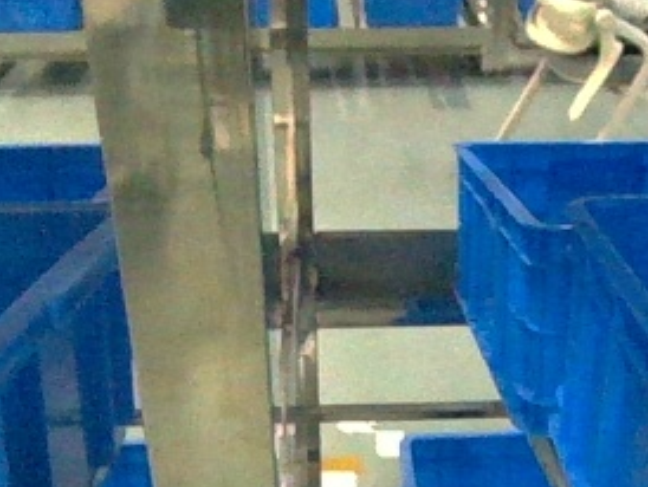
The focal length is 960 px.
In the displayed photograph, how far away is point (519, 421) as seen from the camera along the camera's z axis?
0.714 metres

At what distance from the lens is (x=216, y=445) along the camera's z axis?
0.295 metres

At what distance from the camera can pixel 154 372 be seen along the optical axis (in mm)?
298

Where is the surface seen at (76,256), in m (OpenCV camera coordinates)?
(-0.136, 0.008, 0.544)

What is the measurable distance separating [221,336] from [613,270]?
12.32 inches

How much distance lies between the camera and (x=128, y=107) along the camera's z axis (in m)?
0.247

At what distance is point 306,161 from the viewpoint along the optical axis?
100.0 cm

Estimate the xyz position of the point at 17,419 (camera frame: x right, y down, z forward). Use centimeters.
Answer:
(-13.2, 7.7, 41.8)

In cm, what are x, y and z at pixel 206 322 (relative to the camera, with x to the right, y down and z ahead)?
(-3.3, 2.3, 27.7)

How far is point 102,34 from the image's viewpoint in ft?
0.780

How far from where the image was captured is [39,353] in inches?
17.44

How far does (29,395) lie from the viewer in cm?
43.0

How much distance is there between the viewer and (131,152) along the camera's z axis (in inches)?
9.97
